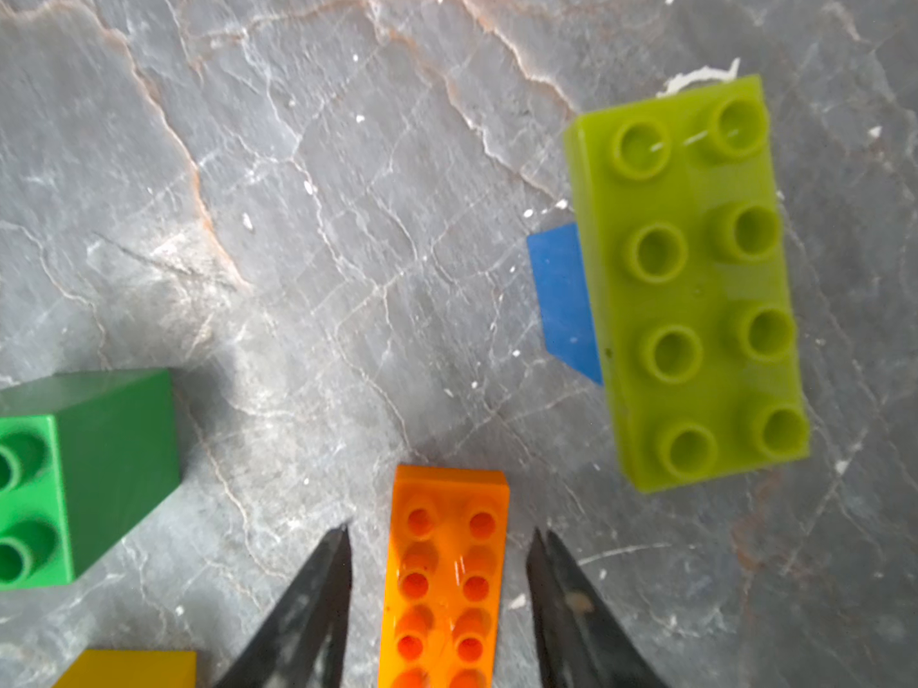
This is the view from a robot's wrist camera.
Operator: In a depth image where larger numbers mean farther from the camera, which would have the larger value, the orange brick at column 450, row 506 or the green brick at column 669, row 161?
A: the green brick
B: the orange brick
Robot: B
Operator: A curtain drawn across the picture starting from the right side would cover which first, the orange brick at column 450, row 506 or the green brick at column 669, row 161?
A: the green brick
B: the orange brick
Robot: A
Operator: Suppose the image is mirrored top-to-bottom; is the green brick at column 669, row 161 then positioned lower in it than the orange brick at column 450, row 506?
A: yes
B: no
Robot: A
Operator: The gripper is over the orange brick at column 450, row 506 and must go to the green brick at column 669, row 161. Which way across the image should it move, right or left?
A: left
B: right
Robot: B
